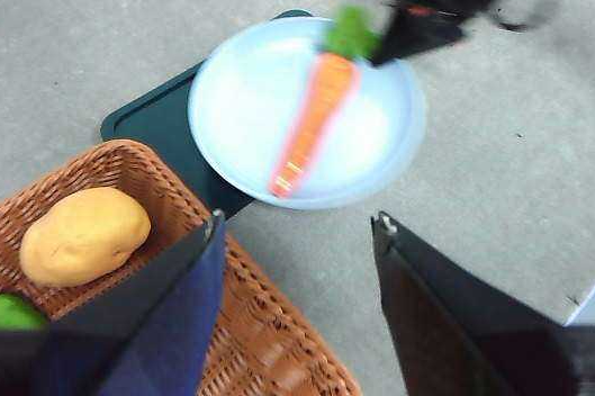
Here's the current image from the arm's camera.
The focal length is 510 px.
> Someone named the side of the carrot near [333, 80] that the green pepper near [1, 312] is on and got it wrong. Which side did they name, right or left?
Right
> If you traced a finger across the picture starting from its left side, would it hit the green pepper near [1, 312] after the carrot near [333, 80]?
No
